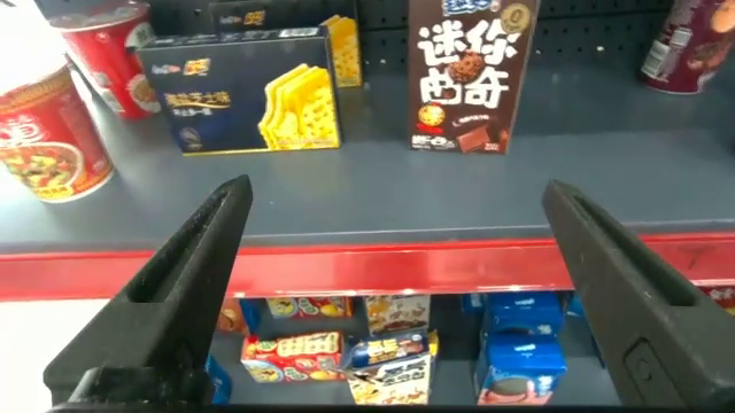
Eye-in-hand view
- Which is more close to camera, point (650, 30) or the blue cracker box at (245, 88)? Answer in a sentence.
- That would be the blue cracker box at (245, 88).
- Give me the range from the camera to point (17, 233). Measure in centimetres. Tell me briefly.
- 29.0 cm or so.
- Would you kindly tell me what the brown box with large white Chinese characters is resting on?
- It is resting on the upper grey shelf.
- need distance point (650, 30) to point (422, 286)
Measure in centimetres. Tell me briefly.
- Close to 45.5 cm.
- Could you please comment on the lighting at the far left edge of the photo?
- Very bright and overexposed.
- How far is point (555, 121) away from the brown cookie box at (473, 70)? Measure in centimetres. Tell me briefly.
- Somewhere around 13.0 cm.
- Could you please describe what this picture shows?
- A gripper with two dark fingers faces store-style shelves holding packaged snacks, including boxes and red cups.
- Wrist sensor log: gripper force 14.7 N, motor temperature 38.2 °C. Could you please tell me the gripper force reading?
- The gripper force reading is 14.7 N.
